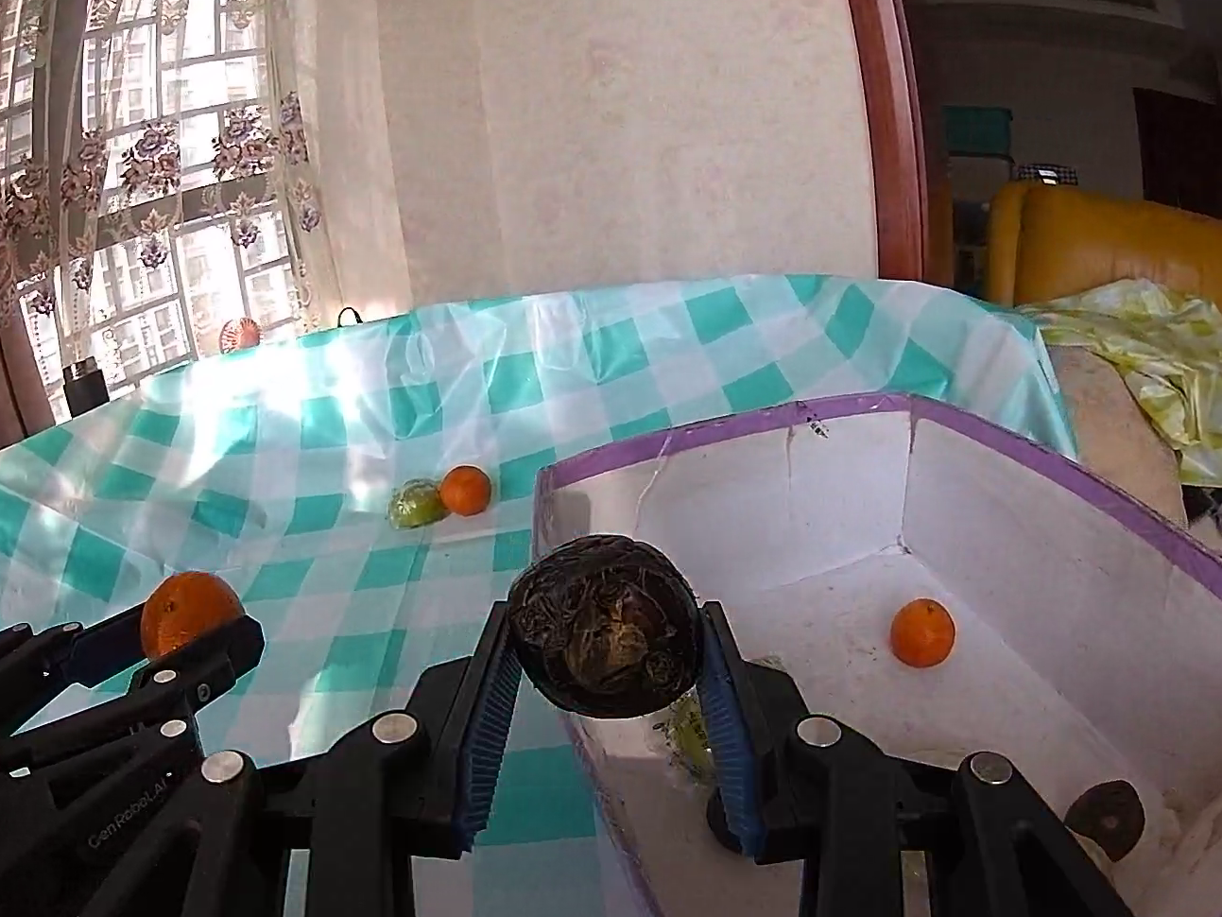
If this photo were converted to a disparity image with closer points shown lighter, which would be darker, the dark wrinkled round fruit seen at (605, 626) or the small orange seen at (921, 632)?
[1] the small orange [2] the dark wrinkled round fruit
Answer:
[1]
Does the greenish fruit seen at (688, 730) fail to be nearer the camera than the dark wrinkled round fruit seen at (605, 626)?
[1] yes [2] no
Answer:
[1]
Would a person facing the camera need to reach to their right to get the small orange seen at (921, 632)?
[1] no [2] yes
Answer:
[1]
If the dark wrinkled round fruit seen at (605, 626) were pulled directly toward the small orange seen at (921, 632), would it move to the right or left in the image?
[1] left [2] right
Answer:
[2]
